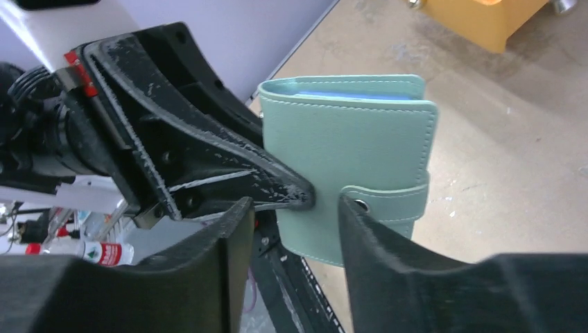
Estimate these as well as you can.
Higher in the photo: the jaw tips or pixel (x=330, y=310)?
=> The jaw tips.
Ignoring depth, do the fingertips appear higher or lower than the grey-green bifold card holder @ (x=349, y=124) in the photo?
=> Lower.
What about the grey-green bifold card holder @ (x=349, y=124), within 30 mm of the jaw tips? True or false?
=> False.
